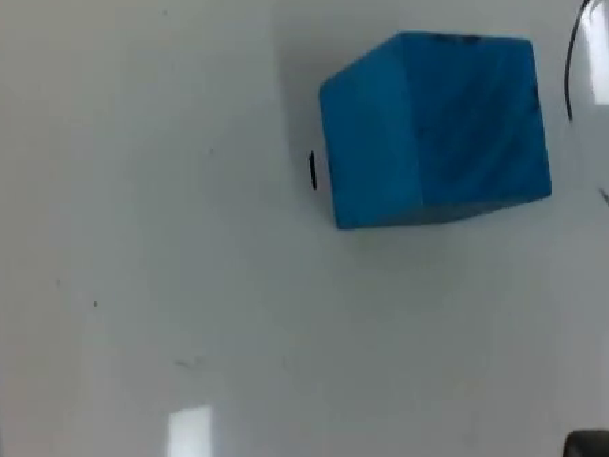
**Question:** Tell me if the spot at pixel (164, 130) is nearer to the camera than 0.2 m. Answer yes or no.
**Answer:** No.

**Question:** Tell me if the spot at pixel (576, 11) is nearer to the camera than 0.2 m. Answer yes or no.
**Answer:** No.

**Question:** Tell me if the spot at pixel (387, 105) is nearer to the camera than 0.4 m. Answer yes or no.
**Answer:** Yes.

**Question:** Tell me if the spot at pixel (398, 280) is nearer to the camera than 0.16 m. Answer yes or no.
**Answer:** No.

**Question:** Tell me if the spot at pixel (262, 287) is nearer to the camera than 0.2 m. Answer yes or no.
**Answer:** No.

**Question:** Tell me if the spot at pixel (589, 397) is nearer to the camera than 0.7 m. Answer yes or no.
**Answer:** Yes.

